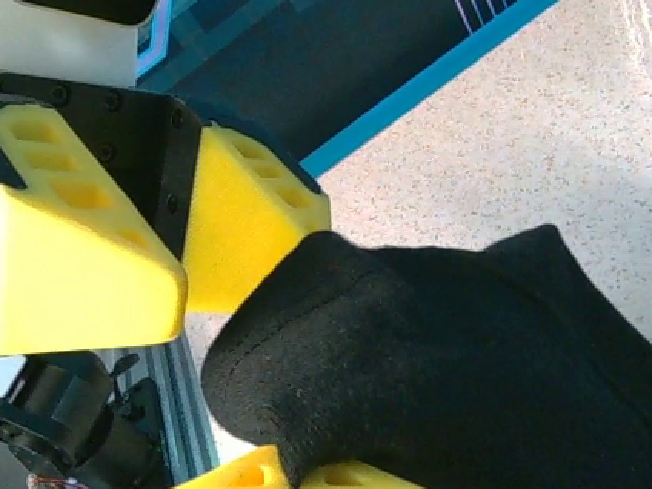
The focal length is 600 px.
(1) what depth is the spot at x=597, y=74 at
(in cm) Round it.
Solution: 59cm.
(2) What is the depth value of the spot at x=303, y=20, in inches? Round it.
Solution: 28in.
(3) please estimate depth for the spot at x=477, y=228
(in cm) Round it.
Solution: 52cm.
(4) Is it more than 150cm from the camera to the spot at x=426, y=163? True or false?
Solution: False.
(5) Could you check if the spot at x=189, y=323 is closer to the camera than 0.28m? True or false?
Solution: False.
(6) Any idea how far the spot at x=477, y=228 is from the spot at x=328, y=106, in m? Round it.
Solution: 0.32m.
